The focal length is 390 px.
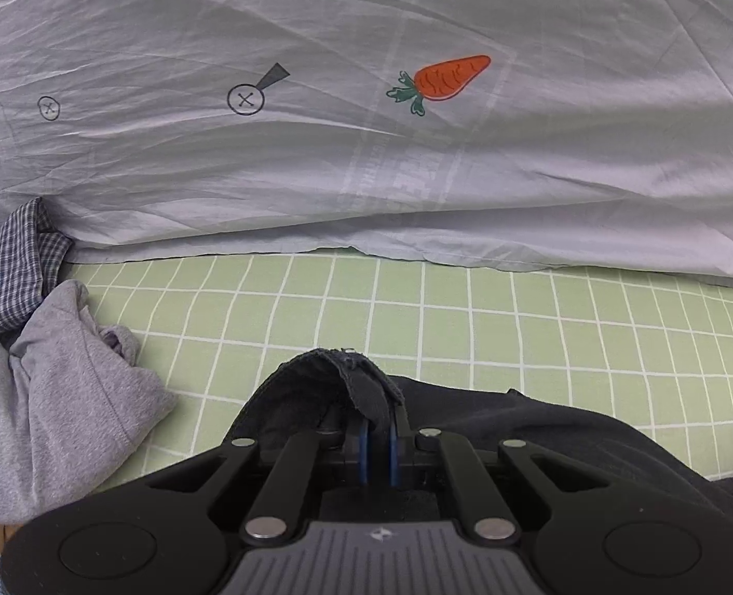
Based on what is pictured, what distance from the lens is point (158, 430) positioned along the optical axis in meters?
0.246

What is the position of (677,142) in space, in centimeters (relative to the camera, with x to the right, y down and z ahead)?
(25.1, -13.3, 22.1)

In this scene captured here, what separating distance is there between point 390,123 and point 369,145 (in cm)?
2.5

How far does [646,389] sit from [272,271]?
33.1 centimetres

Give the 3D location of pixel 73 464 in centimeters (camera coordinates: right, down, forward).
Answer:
(-20.2, 10.9, 18.9)

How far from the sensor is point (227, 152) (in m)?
0.287

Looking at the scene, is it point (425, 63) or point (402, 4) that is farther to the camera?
point (425, 63)

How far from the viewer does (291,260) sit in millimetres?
335

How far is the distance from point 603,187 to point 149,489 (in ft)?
1.124

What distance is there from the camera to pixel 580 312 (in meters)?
0.291

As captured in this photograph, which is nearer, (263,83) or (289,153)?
(263,83)

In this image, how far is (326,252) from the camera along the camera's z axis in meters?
0.339

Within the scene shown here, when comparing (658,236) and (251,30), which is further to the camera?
(658,236)

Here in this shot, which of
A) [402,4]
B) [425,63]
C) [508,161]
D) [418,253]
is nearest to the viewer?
[402,4]

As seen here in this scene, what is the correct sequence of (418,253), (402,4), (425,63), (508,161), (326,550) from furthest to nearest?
1. (418,253)
2. (508,161)
3. (425,63)
4. (402,4)
5. (326,550)

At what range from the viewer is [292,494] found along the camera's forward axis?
6.8cm

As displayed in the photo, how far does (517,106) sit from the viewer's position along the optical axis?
23.8 centimetres

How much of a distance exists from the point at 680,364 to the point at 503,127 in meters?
0.253

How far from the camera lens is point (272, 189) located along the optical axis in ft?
1.023

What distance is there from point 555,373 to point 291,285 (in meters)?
0.221

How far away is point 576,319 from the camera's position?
0.286 meters

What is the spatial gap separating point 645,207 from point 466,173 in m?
0.170

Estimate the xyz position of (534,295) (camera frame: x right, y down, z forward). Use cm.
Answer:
(14.0, -0.3, 30.2)
